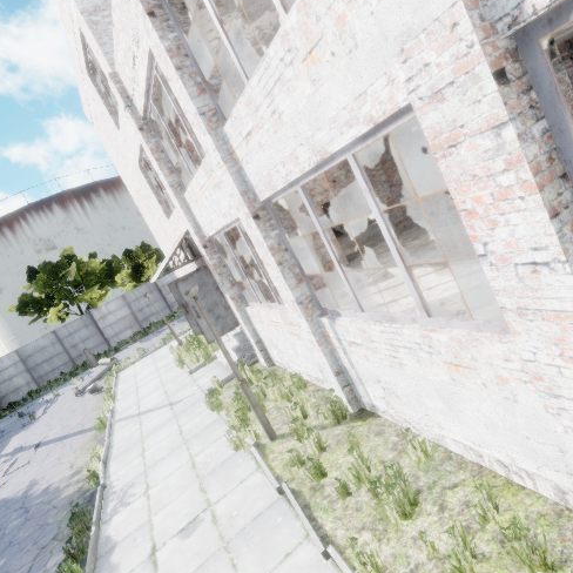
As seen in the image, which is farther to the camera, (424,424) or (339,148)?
(424,424)

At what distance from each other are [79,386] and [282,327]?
66.1ft

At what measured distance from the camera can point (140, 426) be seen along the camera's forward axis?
38.5ft

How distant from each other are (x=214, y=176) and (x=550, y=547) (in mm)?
6993

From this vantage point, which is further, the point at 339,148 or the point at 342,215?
the point at 342,215

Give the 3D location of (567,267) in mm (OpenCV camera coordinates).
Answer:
(1741, -125, 2298)

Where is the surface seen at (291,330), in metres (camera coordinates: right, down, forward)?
(0.12, 0.92, 8.17)

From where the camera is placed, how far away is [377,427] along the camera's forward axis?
20.5 feet

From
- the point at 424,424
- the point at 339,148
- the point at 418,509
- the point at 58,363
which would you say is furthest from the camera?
the point at 58,363

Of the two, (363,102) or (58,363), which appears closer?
(363,102)

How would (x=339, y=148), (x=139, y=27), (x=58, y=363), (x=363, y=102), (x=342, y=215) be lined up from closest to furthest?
(x=363, y=102) < (x=339, y=148) < (x=139, y=27) < (x=342, y=215) < (x=58, y=363)

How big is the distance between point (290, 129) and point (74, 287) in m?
37.0

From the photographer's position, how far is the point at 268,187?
5.60m

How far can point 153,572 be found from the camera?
5.80 metres

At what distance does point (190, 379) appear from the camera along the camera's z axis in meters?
13.7

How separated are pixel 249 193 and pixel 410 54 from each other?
13.3 ft

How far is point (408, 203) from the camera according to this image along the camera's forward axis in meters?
13.9

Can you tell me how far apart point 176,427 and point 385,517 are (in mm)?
7138

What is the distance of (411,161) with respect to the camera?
14.0 metres

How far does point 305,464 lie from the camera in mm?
6308

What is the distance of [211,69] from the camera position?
596cm

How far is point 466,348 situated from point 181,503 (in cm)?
588

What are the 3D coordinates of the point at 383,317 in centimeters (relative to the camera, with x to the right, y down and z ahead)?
(129, 40, 502)
